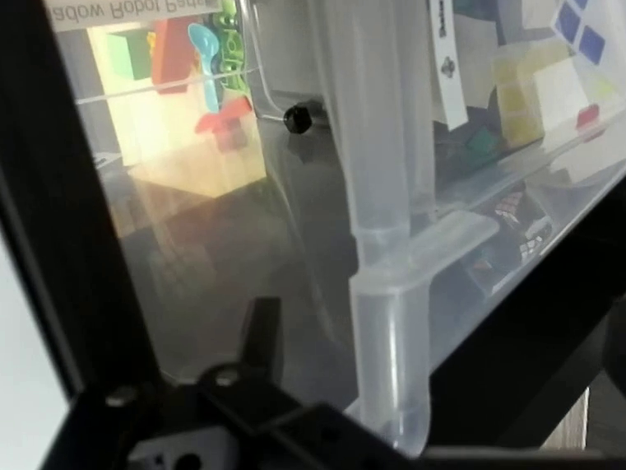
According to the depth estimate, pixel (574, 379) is 29.9 cm from the camera.
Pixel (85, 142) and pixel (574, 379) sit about 27.3 cm from each other.
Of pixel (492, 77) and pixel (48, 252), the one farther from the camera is pixel (492, 77).
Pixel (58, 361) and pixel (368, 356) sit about 7.1 cm from each other.
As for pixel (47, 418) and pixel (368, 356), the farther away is pixel (368, 356).
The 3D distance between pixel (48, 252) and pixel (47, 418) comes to 3.5 cm.
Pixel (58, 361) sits 11.6 cm from the camera.
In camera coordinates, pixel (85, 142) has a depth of 10.8 cm.
